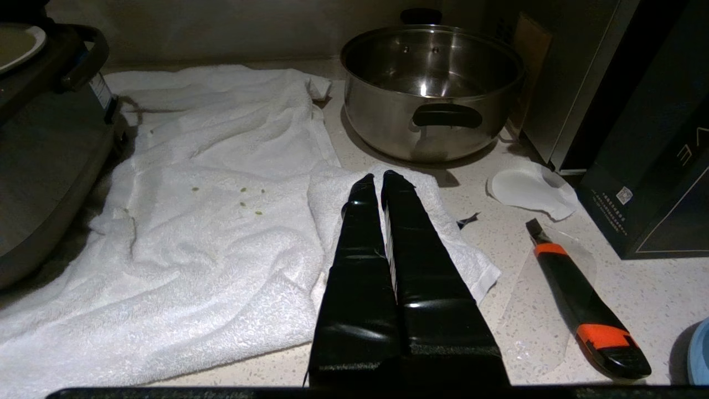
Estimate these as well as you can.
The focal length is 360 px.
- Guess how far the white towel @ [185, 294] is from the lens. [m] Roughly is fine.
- Approximately 0.35 m.
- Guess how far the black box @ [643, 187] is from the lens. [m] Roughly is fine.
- Approximately 0.38 m.
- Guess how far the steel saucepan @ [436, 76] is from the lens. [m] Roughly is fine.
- Approximately 0.60 m.
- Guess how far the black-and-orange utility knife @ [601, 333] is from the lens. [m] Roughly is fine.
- Approximately 0.31 m.
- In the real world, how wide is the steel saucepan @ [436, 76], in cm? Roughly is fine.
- About 23 cm, judging by the image.
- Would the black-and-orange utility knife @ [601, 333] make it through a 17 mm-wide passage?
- no
